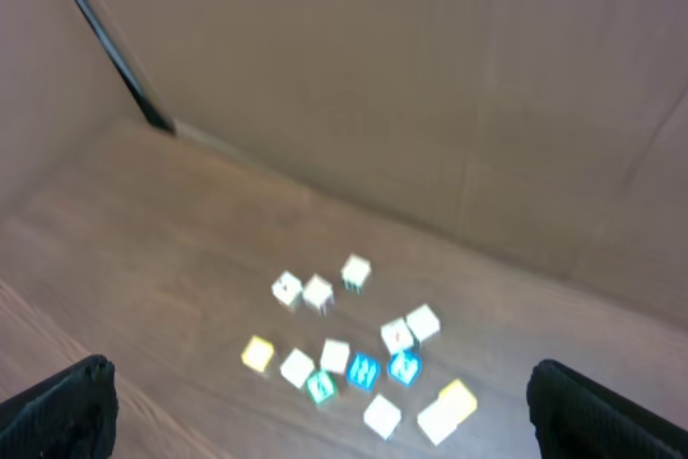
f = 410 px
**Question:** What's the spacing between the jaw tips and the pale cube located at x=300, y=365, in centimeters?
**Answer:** 40.7 centimeters, roughly.

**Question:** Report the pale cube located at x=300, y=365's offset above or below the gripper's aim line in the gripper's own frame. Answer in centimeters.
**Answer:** The up/down offset of the pale cube located at x=300, y=365 from the tool axis, in the gripper frame, is 27.4 centimeters down.

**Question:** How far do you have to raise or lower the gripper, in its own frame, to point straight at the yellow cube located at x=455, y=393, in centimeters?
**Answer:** The gripper should go 26.8 centimeters down.

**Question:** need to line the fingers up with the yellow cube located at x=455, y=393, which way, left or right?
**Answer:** Confirmed: right.

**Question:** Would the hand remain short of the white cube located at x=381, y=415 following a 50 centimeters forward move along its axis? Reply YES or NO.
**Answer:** NO

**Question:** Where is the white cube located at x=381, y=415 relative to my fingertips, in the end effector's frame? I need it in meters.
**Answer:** It's 0.051 meters right, 0.289 meters down and 0.242 meters forward in the gripper's frame.

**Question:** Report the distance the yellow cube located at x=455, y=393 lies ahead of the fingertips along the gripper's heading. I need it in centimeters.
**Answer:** The yellow cube located at x=455, y=393 is 25.2 centimeters ahead.

